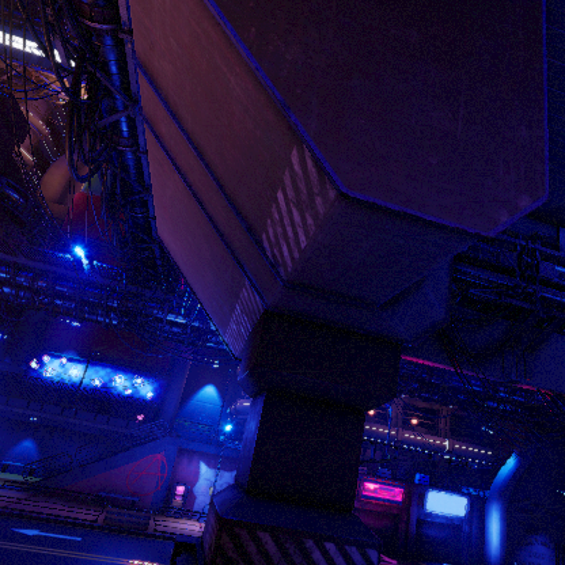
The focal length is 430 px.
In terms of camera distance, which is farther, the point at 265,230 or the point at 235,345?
the point at 235,345

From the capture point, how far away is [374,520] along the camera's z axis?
30.8m

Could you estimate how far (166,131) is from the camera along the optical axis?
8.49 meters

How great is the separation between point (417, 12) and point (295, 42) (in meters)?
1.82

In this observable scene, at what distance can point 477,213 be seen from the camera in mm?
4708

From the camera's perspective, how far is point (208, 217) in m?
8.74

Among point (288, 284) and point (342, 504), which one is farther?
point (342, 504)

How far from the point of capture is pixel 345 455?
27.6 ft

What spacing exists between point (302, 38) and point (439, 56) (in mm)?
1746

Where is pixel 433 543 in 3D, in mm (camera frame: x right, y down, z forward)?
(11330, 19512, 31110)

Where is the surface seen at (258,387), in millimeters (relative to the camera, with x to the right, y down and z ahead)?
(-468, 2190, 8882)

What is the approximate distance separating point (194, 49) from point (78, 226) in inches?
1795

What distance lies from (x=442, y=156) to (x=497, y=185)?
73 cm

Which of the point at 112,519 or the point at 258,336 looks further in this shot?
the point at 112,519

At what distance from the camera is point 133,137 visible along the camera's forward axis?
15787mm

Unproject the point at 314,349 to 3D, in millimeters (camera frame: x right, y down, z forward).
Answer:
(650, 1347, 8508)

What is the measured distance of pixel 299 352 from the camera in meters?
8.43

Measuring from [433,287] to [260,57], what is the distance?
547 cm

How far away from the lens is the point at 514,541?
2995cm

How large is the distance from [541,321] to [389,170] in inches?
499

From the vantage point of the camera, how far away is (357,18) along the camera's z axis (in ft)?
17.4

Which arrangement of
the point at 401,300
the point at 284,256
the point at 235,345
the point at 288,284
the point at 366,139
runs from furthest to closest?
the point at 235,345 > the point at 401,300 > the point at 288,284 > the point at 284,256 > the point at 366,139

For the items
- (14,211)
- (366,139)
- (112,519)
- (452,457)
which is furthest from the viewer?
(14,211)
